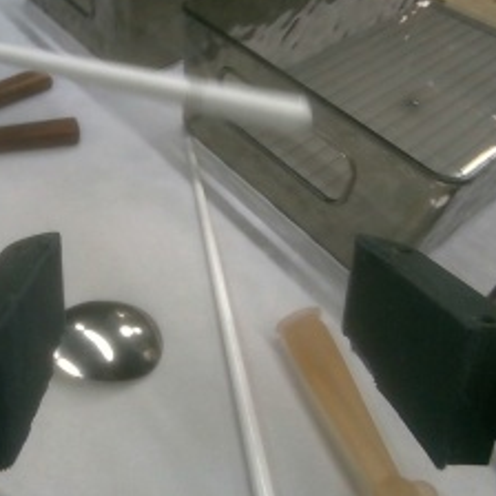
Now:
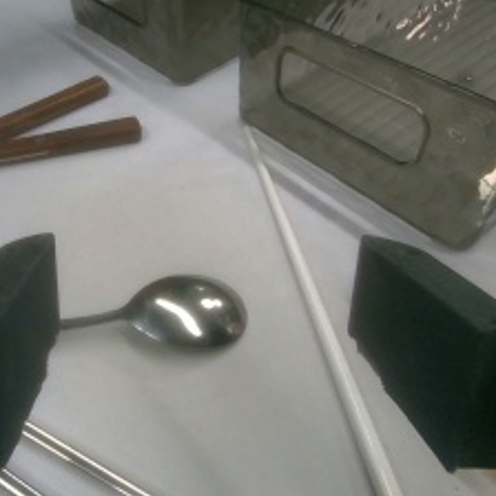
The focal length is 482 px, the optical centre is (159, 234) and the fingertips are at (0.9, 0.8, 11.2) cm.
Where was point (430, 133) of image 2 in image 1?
[356, 177]
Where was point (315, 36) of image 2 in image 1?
[254, 62]
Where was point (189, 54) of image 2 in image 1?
[136, 52]
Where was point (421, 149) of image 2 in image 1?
[348, 190]
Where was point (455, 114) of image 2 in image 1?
[378, 163]
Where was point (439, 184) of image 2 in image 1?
[364, 223]
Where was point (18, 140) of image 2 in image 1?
out of view
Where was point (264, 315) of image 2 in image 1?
[180, 345]
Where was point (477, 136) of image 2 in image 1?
[399, 187]
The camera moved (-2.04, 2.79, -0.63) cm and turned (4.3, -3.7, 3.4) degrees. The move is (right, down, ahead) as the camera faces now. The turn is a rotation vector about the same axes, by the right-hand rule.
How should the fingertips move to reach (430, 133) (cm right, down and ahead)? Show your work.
Match in image 1: (356, 177)
Lens distortion: small
With the camera's turn undone = (356, 177) rotated by (-4.3, 3.7, -3.4) degrees = (389, 200)
Shift in y = 200 - 133 = 67 px
Pixels from centre = 200 - 234 = -34 px
Depth = (focal length × move down - pixels from centre × move ahead) / shift = (482 × 2.79 - (-34) × (-0.63)) / 67 = (1344.78 - 21.42) / 67 = 1323.36 / 67 = 19.8 cm
Right of the camera = (x - centre x) × depth / focal length = (430 - 159) × 19.8 / 482 = 11.1 cm
Down from the camera = (y - centre y) × depth / focal length = (133 - 234) × 19.8 / 482 = -4.1 cm
Offset = (right, down, depth) - fingertips = (11.1, -4.1, 19.8) - (0.9, 0.8, 11.2) = (10.2, -4.9, 8.6) cm
If I closed now, would that point be between the fingertips? no
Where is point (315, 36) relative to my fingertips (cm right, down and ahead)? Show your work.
Match in image 1: (254, 62)
Lens distortion: small
With the camera's turn undone = (254, 62) rotated by (-4.3, 3.7, -3.4) degrees = (275, 94)
Shift in y = 94 - 36 = 58 px
Pixels from centre = 94 - 234 = -140 px
Depth = (focal length × move down - pixels from centre × move ahead) / shift = (482 × 2.79 - (-140) × (-0.63)) / 58 = (1344.78 - 88.2) / 58 = 1256.58 / 58 = 21.7 cm
Right of the camera = (x - centre x) × depth / focal length = (315 - 159) × 21.7 / 482 = 7.0 cm
Down from the camera = (y - centre y) × depth / focal length = (36 - 234) × 21.7 / 482 = -8.9 cm
Offset = (right, down, depth) - fingertips = (7.0, -8.9, 21.7) - (0.9, 0.8, 11.2) = (6.1, -9.7, 10.5) cm
If I closed now, would that point be between the fingertips? no
